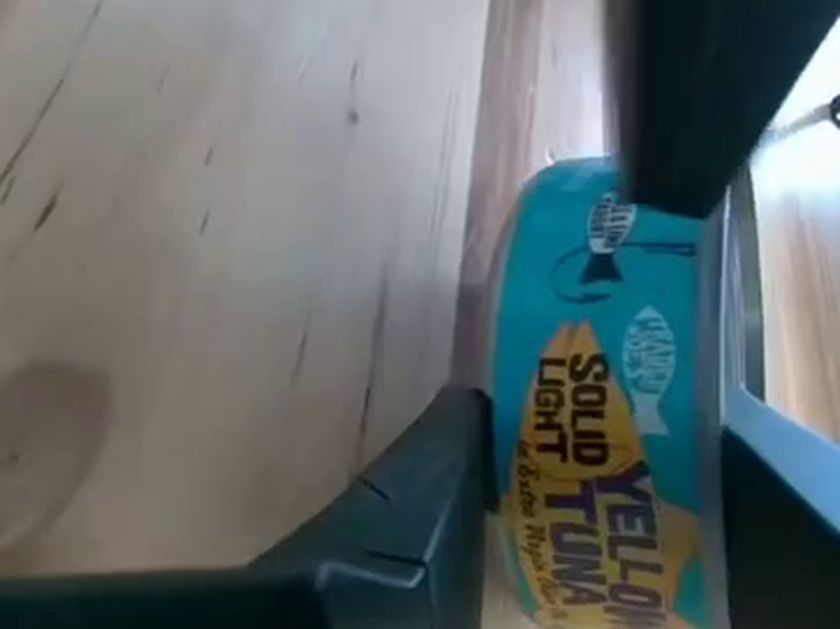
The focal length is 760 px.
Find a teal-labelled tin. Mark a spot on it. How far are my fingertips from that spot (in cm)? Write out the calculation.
Where the fingertips would meet: at (607, 416), depth ≈ 10.9 cm
Teal-labelled tin: at (607, 528), depth ≈ 9.3 cm
Ahead = object depth − fingertip depth = 9.3 − 10.9 = -1.6 cm
Right of the fingertips ≈ -0.2 cm
Down from the fingertips ≈ 1.1 cm
Distance = √(ahead² + right² + down²) = √((-1.6)² + (-0.2)² + 1.1²) = 2.0 cm
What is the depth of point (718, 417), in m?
0.089
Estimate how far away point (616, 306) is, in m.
0.095
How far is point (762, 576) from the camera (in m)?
0.081
